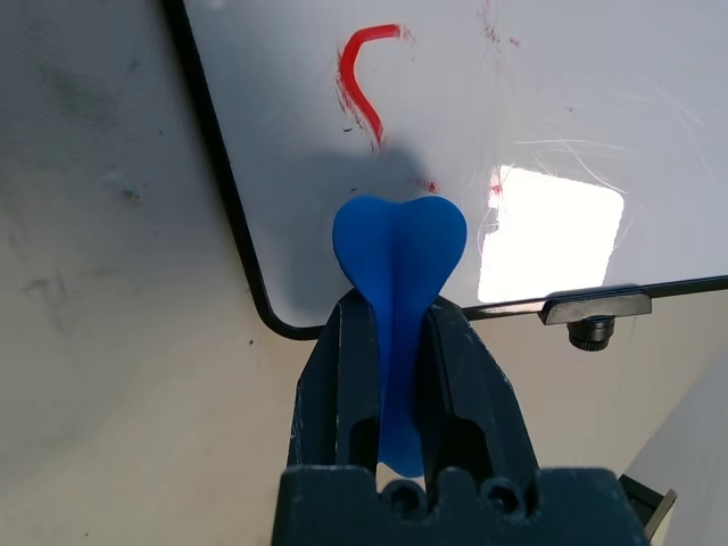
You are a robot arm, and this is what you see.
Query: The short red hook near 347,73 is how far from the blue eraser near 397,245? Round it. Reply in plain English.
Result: I get 2 in.
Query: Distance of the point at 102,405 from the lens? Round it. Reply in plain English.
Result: That's 5 in.
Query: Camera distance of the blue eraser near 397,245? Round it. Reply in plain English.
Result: Roughly 4 in.
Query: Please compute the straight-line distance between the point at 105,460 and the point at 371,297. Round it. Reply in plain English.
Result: Looks like 4 in.
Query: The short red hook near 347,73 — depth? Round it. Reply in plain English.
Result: Maybe 5 in.
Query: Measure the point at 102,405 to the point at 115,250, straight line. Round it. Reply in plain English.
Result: Looks like 2 in.
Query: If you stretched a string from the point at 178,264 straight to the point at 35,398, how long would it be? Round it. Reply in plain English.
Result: 2 in or so.
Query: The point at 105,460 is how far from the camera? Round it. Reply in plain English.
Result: Around 5 in.
